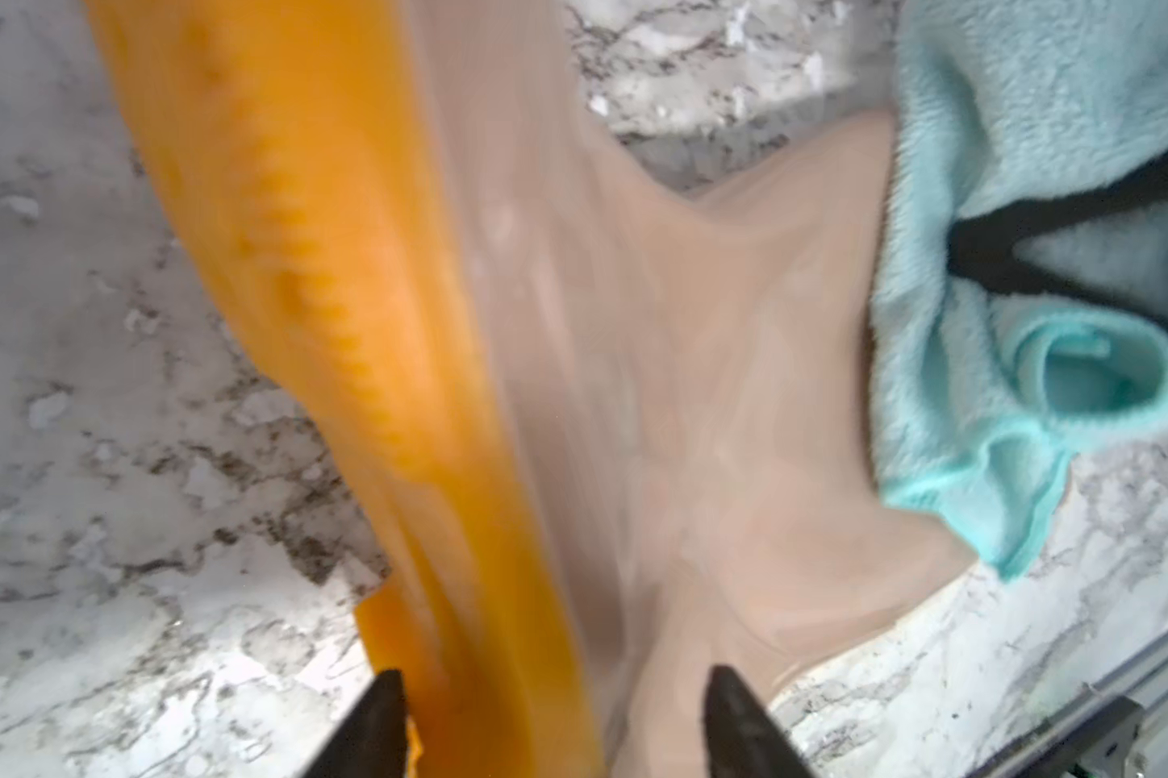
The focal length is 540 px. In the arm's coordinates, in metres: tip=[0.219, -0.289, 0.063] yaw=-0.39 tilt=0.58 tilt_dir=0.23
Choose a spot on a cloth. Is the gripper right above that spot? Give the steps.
Cloth: pixel (1084, 41)
Spot straight below the gripper: (455, 568)
Gap right in the image: about 0.140 m
Gap up in the image: about 0.121 m
Image right, in the arm's axes = (cos(yaw), sin(yaw)) = (cos(-0.39), sin(-0.39)) = (0.925, -0.380)
Image up, in the arm's axes = (-sin(yaw), cos(yaw)) = (0.380, 0.925)
Move = gap right * image right + gap up * image up = 0.140 * (0.925, -0.380) + 0.121 * (0.380, 0.925) = (0.175, 0.059) m
Goal = tip + move = (0.219, -0.289) + (0.175, 0.059) = (0.394, -0.230) m
Distance to move = sqrt(0.175^2 + 0.059^2) = 0.185 m
Lined up (within 0.02 m)? 0.185 >= 0.02, so no
